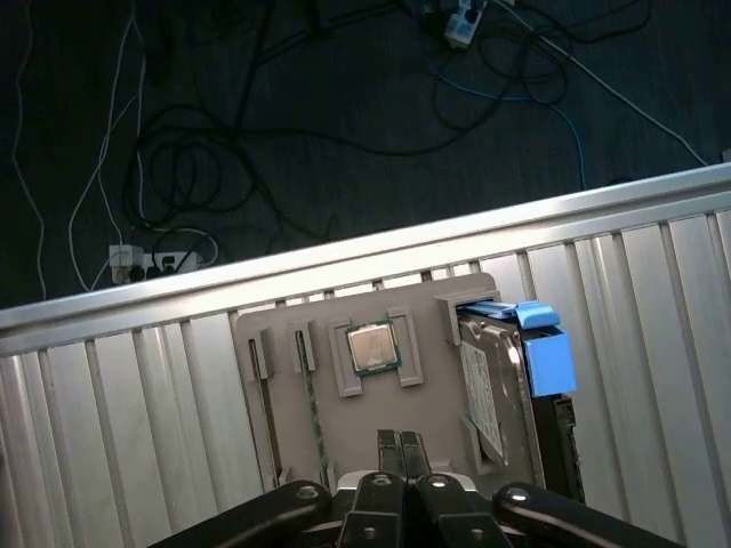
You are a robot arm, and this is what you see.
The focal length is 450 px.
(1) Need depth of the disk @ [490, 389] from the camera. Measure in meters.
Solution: 0.261 m
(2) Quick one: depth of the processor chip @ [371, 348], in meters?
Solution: 0.346 m
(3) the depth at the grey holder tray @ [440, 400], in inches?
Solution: 14.0 in
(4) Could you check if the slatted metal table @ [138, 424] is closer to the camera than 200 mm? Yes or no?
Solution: No
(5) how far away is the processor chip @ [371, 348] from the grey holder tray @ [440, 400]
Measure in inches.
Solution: 2.7 in
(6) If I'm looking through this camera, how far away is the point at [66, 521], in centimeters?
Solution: 36.0 cm
